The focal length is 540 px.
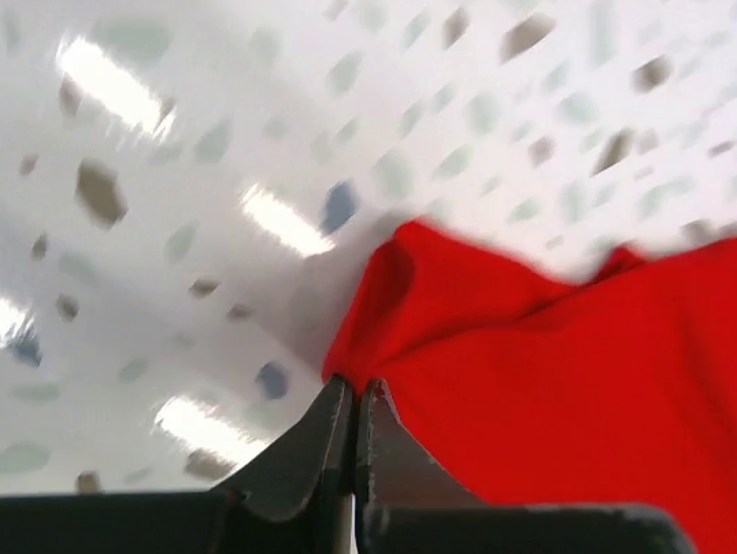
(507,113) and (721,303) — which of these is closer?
(507,113)

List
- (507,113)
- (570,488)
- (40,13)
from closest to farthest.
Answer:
(40,13)
(507,113)
(570,488)

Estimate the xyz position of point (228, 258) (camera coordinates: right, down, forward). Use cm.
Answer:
(-5.2, -0.7, 20.2)

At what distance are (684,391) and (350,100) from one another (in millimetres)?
226

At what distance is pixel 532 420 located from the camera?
249 millimetres

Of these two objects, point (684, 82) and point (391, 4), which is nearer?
point (391, 4)

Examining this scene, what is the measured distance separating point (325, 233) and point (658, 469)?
0.219m

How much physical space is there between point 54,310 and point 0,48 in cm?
8.3

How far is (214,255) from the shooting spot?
20.0cm

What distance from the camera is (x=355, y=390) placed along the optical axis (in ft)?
0.427

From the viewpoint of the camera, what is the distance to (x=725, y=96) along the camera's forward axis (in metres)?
0.290

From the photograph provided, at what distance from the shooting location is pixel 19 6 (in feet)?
0.561

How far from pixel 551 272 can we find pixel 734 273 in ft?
0.369

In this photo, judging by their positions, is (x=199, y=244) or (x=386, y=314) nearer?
(x=199, y=244)

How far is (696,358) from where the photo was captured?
0.271m

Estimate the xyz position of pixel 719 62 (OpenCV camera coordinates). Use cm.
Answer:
(19.1, -11.7, 28.5)

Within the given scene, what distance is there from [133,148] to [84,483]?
0.120 metres

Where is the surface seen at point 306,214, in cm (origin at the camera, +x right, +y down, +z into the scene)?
(-2.4, -2.4, 21.1)

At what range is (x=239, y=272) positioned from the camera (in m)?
0.204

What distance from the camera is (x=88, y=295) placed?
0.609 feet

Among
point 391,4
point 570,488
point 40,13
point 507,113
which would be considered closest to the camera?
point 40,13

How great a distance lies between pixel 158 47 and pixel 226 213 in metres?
0.059

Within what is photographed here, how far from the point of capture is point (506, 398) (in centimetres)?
24.4
